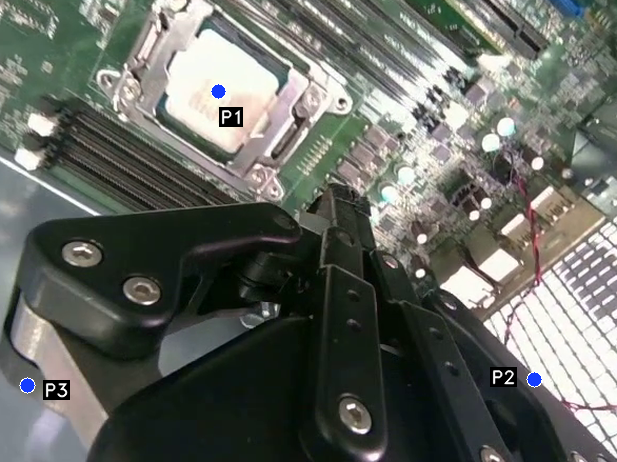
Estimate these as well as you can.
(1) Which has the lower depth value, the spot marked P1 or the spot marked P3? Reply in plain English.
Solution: The spot marked P3 is closer.
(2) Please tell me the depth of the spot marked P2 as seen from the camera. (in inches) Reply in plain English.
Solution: It's about 3.8 inches away.
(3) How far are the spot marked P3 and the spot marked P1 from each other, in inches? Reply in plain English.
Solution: They're about 5.6 inches apart.
